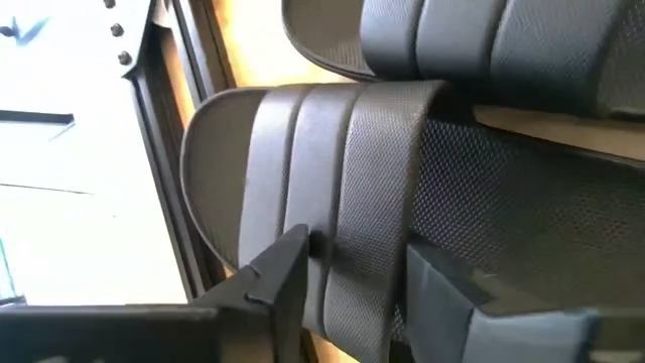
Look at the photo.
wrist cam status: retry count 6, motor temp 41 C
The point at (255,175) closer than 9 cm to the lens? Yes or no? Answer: No.
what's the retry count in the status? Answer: The retry count is 6.
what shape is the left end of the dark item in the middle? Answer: rounded
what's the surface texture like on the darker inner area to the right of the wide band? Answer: It has a fine, repeating bumpy or mesh-like pattern.
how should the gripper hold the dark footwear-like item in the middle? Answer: gently, by the wide band
